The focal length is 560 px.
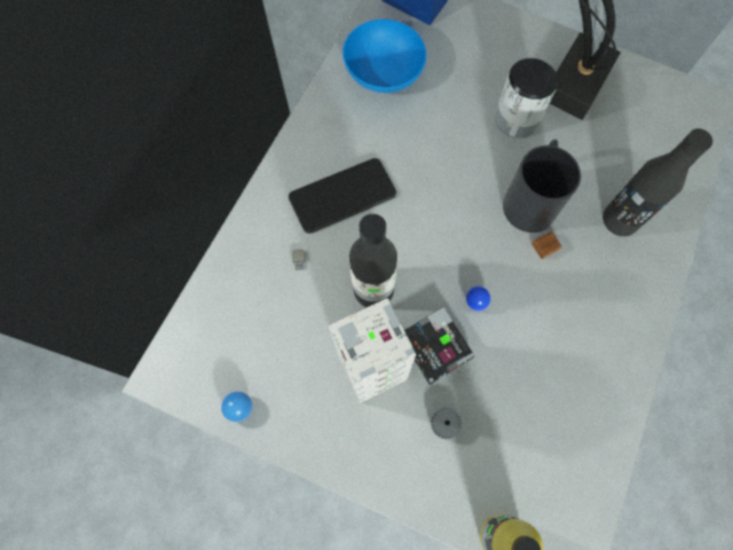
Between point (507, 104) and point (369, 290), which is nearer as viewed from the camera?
point (369, 290)

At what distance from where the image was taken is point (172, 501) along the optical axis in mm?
1527

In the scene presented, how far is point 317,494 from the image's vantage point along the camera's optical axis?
1522mm

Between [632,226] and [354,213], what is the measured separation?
0.418m

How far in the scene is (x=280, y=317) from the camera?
81.8cm

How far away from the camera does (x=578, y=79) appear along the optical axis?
0.893m

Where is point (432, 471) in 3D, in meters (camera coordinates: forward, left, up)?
(0.746, -0.088, -0.262)

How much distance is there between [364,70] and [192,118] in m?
0.496

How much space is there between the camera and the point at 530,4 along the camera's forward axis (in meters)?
2.044

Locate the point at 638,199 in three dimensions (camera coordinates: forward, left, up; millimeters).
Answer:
(751, -376, 104)

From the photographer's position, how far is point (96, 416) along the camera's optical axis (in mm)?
1602

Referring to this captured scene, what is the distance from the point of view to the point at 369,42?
0.952 metres

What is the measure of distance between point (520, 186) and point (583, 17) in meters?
0.281

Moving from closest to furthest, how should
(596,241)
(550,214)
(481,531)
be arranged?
(481,531)
(550,214)
(596,241)

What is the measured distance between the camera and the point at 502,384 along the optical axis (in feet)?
2.561

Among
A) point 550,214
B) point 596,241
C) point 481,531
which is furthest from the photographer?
point 596,241

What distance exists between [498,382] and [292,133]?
1.647 feet

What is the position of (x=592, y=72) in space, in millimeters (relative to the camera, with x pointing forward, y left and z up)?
(897, -371, 332)

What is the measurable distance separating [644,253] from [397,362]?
479 millimetres

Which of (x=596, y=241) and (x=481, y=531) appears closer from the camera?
(x=481, y=531)

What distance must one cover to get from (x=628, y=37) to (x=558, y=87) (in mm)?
1218

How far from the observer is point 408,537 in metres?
1.482

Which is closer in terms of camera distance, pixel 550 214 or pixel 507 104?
pixel 550 214
